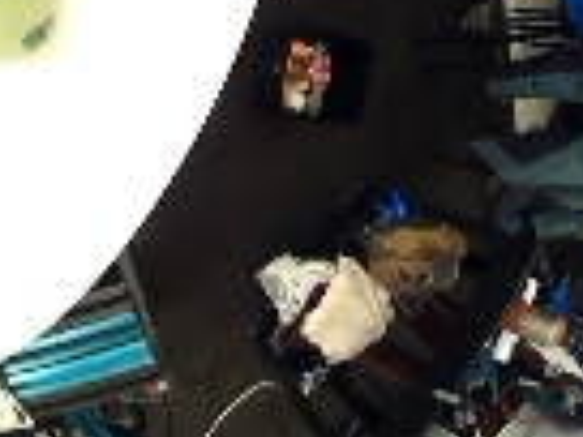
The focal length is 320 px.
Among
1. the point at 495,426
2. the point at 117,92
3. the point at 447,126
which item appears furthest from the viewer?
the point at 447,126

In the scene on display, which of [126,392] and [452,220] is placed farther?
[452,220]

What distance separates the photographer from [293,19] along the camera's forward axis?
1.02m

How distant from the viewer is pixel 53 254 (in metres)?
0.28

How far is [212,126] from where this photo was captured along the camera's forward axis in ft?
3.39

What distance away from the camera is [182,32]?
0.854 feet

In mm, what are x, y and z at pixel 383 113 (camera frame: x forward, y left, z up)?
(1342, -411, 469)

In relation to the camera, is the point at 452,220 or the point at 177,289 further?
the point at 177,289

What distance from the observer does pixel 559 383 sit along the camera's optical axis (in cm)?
72.2

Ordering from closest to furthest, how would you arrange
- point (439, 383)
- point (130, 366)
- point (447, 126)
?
1. point (130, 366)
2. point (439, 383)
3. point (447, 126)

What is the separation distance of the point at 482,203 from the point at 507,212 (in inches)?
42.21

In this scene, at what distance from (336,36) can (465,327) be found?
945mm

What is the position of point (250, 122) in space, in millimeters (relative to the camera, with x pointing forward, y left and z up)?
(1086, 148, 333)

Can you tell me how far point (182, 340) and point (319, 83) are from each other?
1140 millimetres

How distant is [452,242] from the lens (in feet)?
3.26

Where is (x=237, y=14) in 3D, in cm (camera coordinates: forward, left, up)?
(27.5, 5.8, 19.7)

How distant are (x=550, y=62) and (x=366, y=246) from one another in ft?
3.07

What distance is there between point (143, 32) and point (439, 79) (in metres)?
1.60

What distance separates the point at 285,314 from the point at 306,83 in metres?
0.83

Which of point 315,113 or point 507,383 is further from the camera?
point 315,113

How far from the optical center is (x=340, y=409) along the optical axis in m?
1.99

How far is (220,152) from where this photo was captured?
3.538 feet

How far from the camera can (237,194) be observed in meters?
1.16
